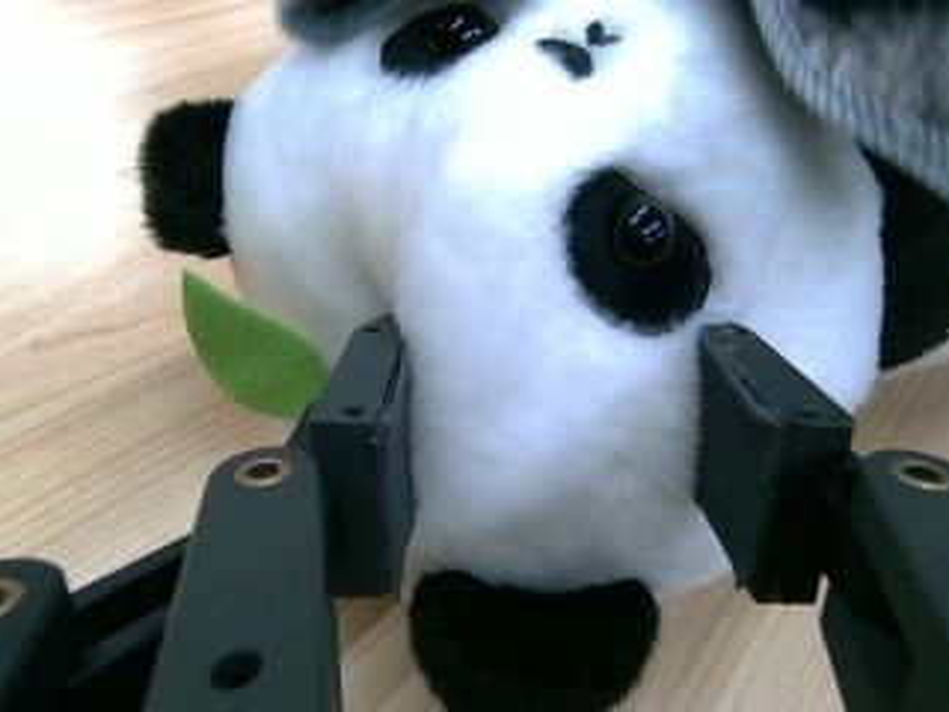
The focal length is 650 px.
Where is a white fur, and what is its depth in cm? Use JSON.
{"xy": [401, 179], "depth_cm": 10.4}
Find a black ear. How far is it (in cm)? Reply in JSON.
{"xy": [523, 651], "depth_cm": 9.8}
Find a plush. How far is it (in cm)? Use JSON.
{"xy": [567, 179], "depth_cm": 9.7}
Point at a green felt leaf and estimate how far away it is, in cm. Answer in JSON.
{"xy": [262, 363], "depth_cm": 12.4}
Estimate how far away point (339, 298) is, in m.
0.11
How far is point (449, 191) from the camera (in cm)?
9.8
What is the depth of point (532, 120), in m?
0.10
